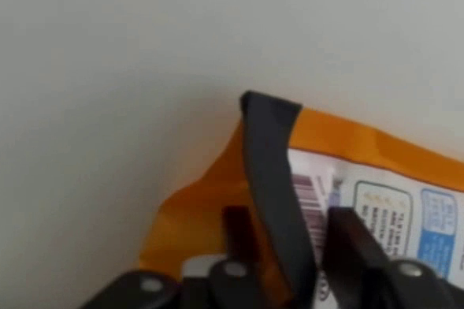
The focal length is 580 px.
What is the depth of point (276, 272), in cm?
15.3
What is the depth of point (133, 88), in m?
0.17
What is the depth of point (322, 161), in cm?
17.5
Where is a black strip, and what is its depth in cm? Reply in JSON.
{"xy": [276, 189], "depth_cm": 15.7}
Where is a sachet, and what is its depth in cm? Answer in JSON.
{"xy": [462, 236], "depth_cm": 19.8}
